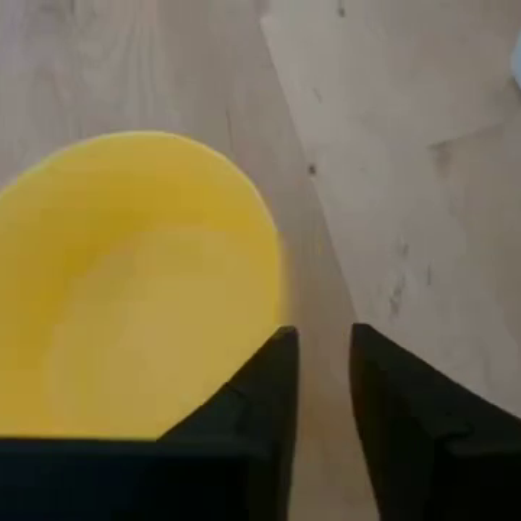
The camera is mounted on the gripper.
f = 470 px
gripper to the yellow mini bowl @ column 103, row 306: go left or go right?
left
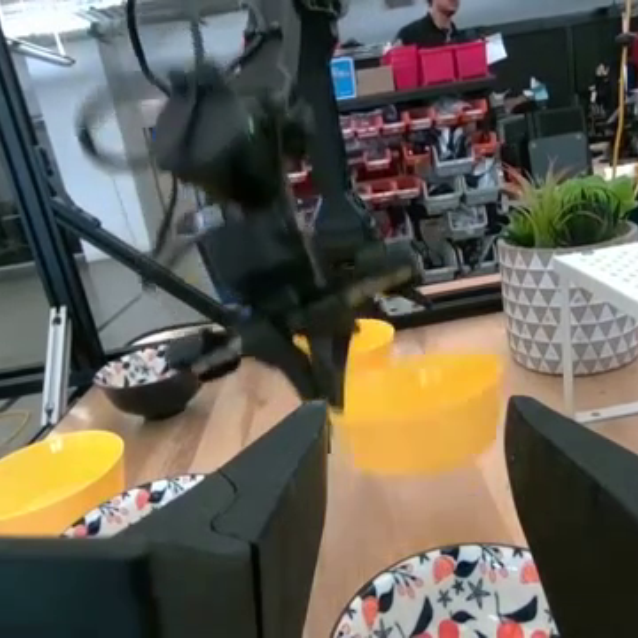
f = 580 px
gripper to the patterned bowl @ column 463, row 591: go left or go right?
right
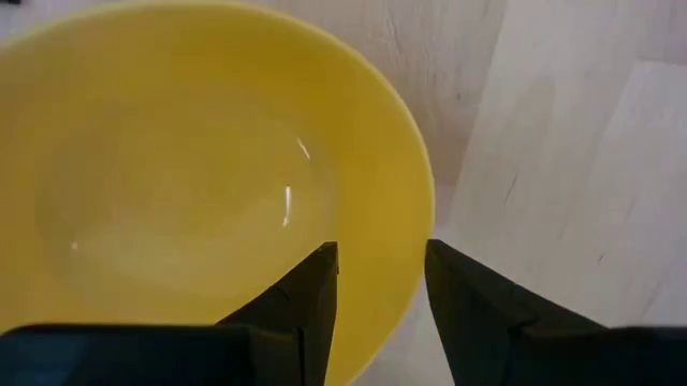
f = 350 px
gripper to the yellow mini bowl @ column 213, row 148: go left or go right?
left
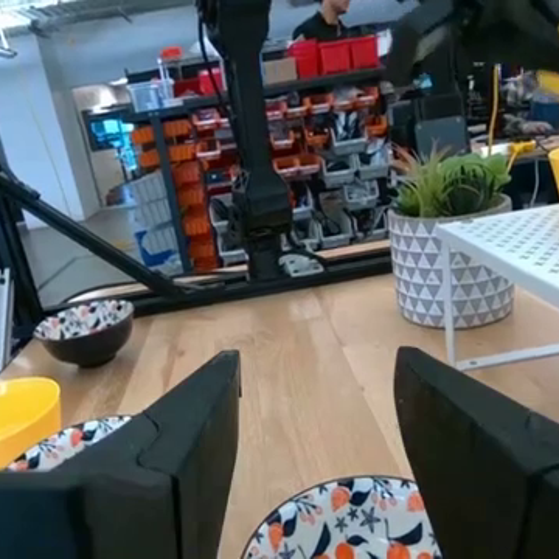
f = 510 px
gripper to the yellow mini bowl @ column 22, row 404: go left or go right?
left
